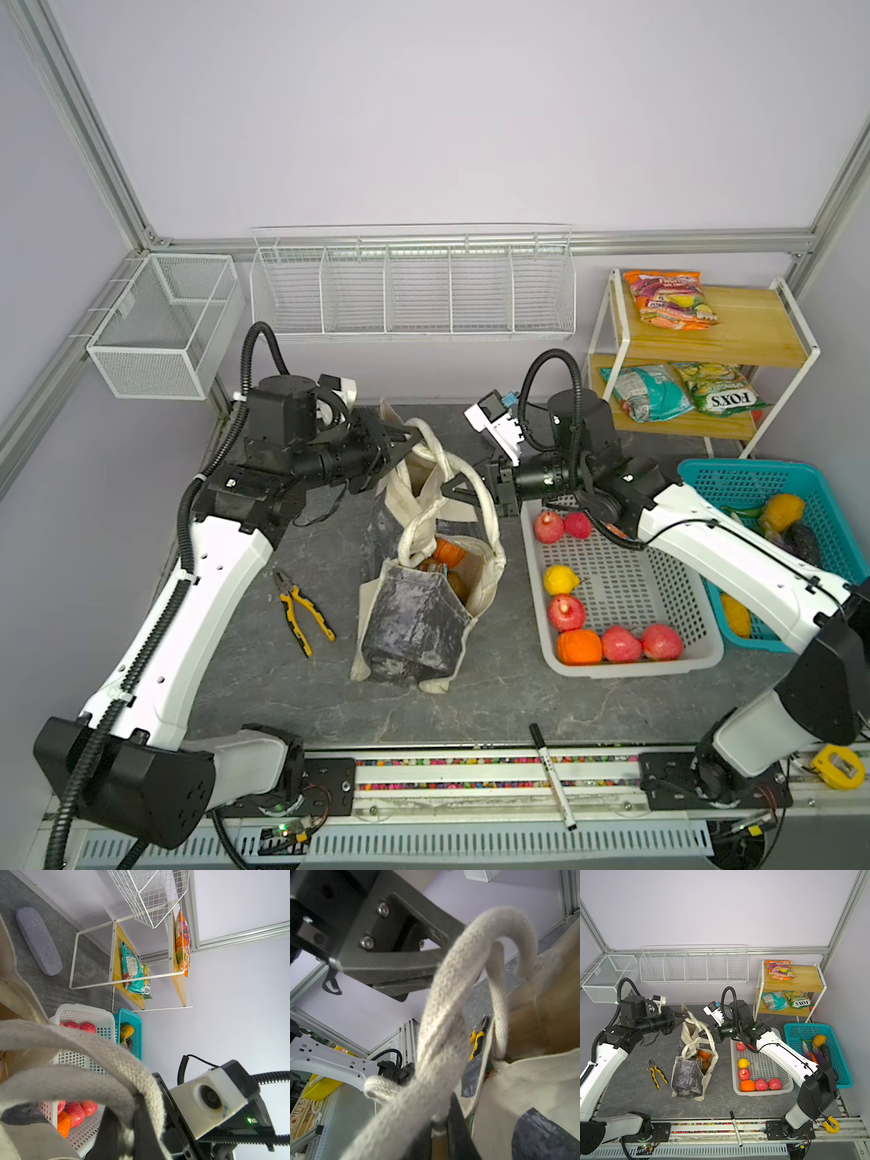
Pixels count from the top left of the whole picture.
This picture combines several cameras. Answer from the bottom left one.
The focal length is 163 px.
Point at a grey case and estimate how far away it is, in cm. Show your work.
Location: (37, 940)
Opposite edges: (28, 946), (50, 935)
Apparent size = sqrt((50 - 28)^2 + (946 - 935)^2) = 25 px
Real size: about 6.3 cm
Distance from the camera = focal length * real size / apparent size = 163 * 6.3 / 25 = 41.1 cm
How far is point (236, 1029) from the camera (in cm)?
67.5
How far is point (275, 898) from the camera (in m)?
0.505
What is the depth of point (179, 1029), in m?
0.776
